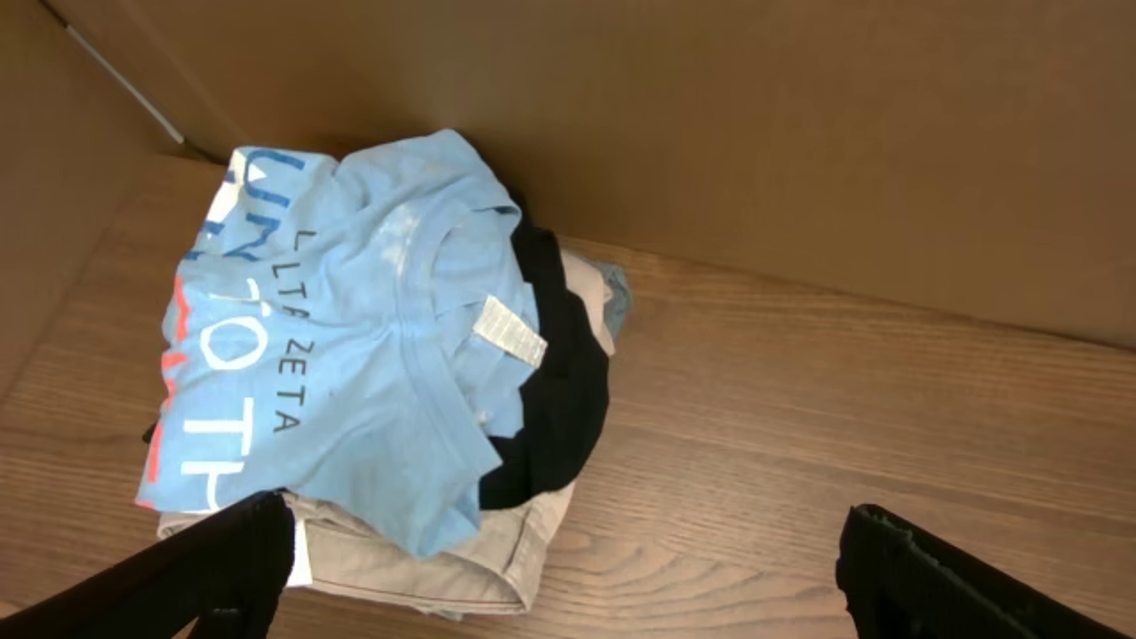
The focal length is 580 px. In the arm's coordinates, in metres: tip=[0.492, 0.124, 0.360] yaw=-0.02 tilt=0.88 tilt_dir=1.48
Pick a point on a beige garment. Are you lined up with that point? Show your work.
Beige garment: pixel (480, 579)
Where the gripper would land if lowered vertically: (527, 561)
Gap right in the image ≈ -0.030 m
Gap up in the image ≈ -0.011 m
Image right, in the arm's axes = (cos(yaw), sin(yaw)) = (cos(-0.02), sin(-0.02)) = (1.000, -0.020)
Image up, in the arm's axes = (-sin(yaw), cos(yaw)) = (0.020, 1.000)
Move = gap right × image right + gap up × image up = -0.030 × (1.000, -0.020) + (-0.011) × (0.020, 1.000) = (-0.030, -0.010) m
Target = tip + move = (0.492, 0.124) + (-0.030, -0.010) = (0.462, 0.114) m
Distance to move = √((-0.030)² + (-0.010)²) = 0.032 m
Lined up (within 0.02 m)? 0.032 ≥ 0.02, so no
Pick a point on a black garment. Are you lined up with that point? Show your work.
Black garment: pixel (545, 451)
Where the gripper would land if lowered vertically: (527, 561)
Gap right in the image ≈ 0.008 m
Gap up in the image ≈ 0.063 m
Image right, in the arm's axes = (cos(yaw), sin(yaw)) = (cos(-0.02), sin(-0.02)) = (1.000, -0.020)
Image up, in the arm's axes = (-sin(yaw), cos(yaw)) = (0.020, 1.000)
Move = gap right × image right + gap up × image up = 0.008 × (1.000, -0.020) + 0.063 × (0.020, 1.000) = (0.009, 0.063) m
Target = tip + move = (0.492, 0.124) + (0.009, 0.063) = (0.501, 0.187) m
Distance to move = √(0.009² + 0.063²) = 0.064 m
Lined up (within 0.02 m)? 0.064 ≥ 0.02, so no
